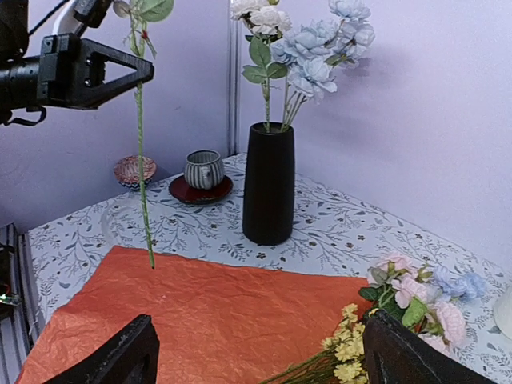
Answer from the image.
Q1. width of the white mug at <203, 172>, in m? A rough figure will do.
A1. 0.09

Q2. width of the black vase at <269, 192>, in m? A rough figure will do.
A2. 0.08

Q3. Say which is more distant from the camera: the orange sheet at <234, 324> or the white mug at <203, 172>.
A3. white mug

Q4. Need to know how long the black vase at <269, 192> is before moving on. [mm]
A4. 221

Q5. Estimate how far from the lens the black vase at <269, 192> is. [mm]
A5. 450

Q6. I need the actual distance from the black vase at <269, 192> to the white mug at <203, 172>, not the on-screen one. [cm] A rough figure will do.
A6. 21

